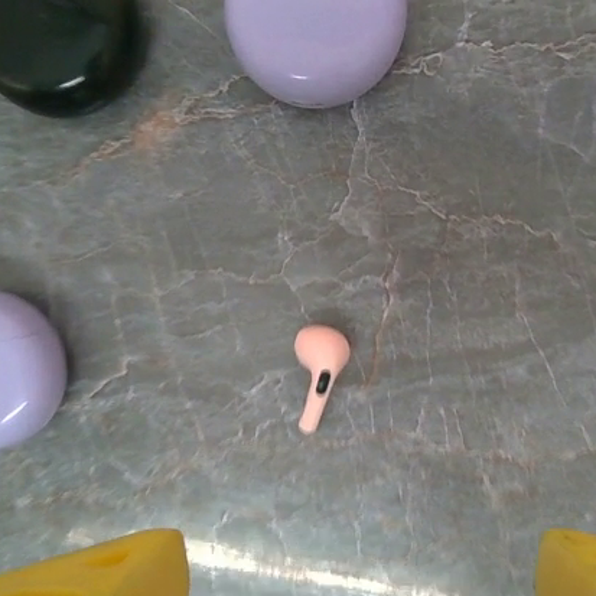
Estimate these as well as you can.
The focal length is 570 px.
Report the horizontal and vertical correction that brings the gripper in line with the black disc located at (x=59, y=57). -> Left 82 mm and up 76 mm
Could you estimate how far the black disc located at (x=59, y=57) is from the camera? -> 152 mm
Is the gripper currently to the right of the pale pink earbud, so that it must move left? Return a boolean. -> True
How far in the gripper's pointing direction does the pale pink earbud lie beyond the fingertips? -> 76 mm
